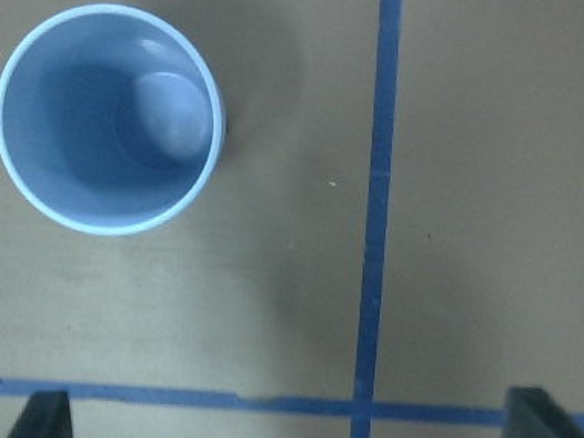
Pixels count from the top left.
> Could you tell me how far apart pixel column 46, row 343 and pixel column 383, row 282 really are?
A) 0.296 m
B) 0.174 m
B
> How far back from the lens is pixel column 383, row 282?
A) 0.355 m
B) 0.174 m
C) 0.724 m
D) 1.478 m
A
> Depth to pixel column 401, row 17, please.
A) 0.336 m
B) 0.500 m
A
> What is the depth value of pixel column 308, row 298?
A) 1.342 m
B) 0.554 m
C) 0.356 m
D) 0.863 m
C
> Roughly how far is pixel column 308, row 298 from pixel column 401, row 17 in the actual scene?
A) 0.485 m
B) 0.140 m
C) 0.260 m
B
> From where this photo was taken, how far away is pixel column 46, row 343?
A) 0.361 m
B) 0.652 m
A
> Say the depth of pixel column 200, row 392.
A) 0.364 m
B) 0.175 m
A
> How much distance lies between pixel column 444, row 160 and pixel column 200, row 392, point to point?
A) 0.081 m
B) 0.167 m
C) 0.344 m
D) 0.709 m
B
